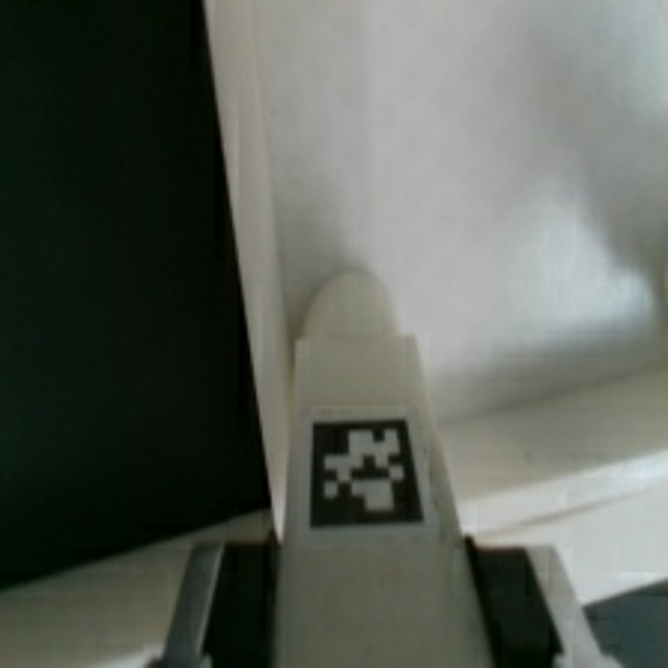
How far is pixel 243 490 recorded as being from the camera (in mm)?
163

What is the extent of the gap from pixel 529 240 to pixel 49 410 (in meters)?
0.155

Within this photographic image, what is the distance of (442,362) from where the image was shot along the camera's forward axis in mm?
158

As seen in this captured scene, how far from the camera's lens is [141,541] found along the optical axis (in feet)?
0.546

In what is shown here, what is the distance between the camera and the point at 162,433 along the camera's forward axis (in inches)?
6.15

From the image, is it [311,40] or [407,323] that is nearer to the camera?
[311,40]

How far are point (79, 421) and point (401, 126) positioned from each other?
11.5cm

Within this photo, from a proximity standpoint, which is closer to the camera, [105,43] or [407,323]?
[105,43]

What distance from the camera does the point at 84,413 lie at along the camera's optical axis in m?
0.152

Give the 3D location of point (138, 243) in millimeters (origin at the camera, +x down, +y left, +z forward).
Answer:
(-14, 59, 140)

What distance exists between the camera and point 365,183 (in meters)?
0.142

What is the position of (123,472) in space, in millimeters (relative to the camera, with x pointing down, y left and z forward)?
(27, 72, 159)

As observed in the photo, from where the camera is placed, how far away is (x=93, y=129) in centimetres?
13.1

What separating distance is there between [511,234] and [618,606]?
0.327 feet

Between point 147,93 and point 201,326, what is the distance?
0.041m

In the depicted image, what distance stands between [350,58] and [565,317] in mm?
86

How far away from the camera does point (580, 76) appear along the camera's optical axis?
139 millimetres

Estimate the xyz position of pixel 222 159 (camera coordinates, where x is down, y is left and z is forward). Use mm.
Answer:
(-28, 34, 137)

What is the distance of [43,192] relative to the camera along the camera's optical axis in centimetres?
13.4

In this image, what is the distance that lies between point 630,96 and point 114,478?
177 millimetres
